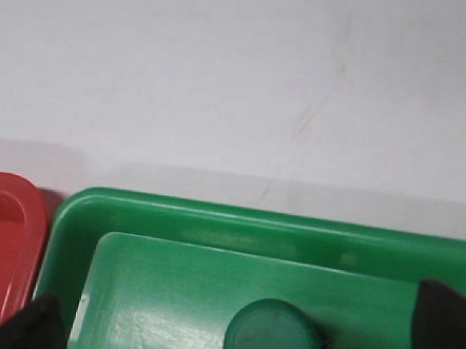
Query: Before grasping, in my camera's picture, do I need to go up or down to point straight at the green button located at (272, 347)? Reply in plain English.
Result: Shift down.
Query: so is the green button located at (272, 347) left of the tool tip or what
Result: No
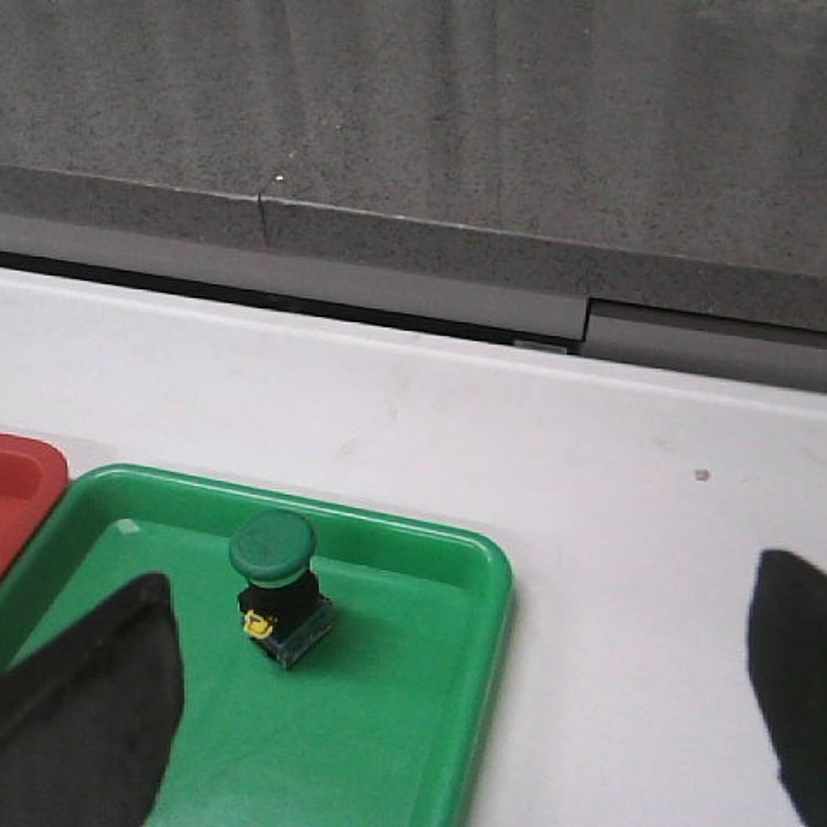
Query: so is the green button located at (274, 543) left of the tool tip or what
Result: Yes
